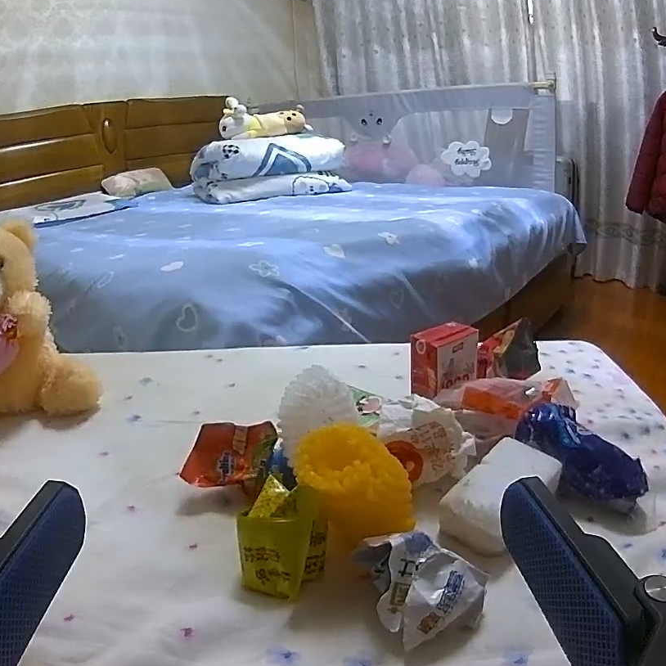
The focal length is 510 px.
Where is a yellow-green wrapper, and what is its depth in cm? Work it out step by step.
Location: (279, 536)
Edge pixels: (236, 536), (326, 536)
Apparent size = 326 − 236 = 90 px
Actual size ≈ 4.9 cm
Depth = focal length × actual size / apparent size = 510 × 4.9 / 90 = 27.8 cm
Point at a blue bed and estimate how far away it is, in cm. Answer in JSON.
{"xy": [287, 270], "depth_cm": 74.4}
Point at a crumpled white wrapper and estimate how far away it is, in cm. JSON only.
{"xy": [422, 585], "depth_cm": 22.1}
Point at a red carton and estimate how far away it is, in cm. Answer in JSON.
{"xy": [443, 358], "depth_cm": 36.7}
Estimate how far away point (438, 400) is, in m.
0.362
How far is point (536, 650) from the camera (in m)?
0.197
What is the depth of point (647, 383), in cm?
134.3
